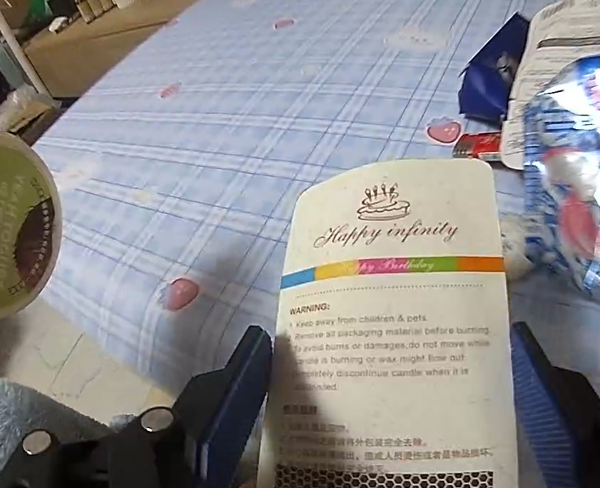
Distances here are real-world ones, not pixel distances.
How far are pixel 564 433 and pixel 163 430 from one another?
7.5cm

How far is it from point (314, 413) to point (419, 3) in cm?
48.1

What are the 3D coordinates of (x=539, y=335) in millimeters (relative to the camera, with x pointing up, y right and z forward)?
(-46, 112, 184)

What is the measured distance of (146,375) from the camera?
0.881ft

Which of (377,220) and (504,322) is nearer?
(504,322)

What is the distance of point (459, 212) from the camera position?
12.0 cm

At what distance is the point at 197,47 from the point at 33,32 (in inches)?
57.74

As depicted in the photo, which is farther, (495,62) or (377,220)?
(495,62)

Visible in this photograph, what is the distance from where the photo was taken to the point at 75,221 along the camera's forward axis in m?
0.367

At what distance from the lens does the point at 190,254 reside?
0.292 meters

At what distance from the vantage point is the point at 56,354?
92.9cm

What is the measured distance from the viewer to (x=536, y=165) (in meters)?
0.192

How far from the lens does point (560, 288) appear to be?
0.637 ft

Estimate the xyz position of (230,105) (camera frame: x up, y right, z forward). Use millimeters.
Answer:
(128, -69, 400)

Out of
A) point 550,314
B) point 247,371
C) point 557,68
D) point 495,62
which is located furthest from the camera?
point 495,62

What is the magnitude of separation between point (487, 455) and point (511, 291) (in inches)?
5.17

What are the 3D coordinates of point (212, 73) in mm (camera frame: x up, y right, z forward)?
(187, -103, 462)

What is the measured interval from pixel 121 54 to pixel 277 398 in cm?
118.7

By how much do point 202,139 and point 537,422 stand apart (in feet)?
1.161

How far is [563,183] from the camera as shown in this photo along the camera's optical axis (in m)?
0.183

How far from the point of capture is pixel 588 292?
0.573ft

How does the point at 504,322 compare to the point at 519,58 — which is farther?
the point at 519,58

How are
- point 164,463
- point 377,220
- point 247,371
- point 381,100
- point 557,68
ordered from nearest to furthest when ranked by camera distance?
1. point 164,463
2. point 247,371
3. point 377,220
4. point 557,68
5. point 381,100
